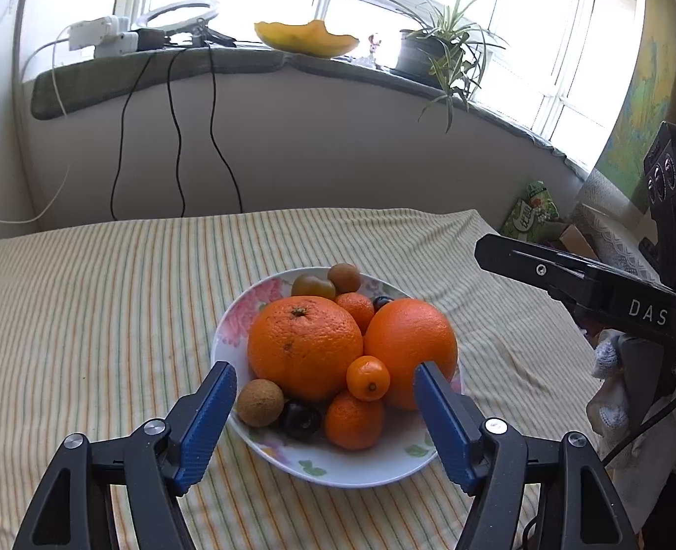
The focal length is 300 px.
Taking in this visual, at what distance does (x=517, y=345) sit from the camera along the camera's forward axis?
286 mm

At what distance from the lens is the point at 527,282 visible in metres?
0.121

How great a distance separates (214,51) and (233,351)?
1.361 ft

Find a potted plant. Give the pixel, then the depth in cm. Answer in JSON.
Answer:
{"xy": [439, 51], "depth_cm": 40.4}

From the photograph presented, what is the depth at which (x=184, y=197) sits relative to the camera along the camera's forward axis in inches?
17.56

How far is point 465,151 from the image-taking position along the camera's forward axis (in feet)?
1.976

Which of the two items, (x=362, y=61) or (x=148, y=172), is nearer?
(x=148, y=172)

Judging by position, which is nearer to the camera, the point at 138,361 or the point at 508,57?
the point at 138,361

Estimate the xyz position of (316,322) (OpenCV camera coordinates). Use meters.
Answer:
(-0.013, 0.027, 0.173)

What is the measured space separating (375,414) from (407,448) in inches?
1.43

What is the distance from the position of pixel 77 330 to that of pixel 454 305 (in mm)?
369

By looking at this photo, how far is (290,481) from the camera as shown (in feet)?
0.497

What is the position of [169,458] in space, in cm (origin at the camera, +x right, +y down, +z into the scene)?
(-4.5, 4.9, 6.1)

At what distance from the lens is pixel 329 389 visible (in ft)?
0.542

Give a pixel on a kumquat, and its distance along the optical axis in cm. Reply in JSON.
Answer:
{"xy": [368, 378], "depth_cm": 15.2}

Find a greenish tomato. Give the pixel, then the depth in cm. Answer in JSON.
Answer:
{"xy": [313, 285], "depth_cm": 22.3}

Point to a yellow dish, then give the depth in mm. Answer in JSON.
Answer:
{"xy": [307, 36], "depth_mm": 355}

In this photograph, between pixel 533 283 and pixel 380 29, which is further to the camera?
pixel 380 29

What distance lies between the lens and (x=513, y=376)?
25.1cm

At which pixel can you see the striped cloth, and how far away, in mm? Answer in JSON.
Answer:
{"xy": [83, 328], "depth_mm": 184}

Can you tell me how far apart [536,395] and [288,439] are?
0.246 metres

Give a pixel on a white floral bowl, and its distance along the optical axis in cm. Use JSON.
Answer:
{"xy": [252, 303], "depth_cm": 21.9}

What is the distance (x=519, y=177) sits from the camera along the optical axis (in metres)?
0.716
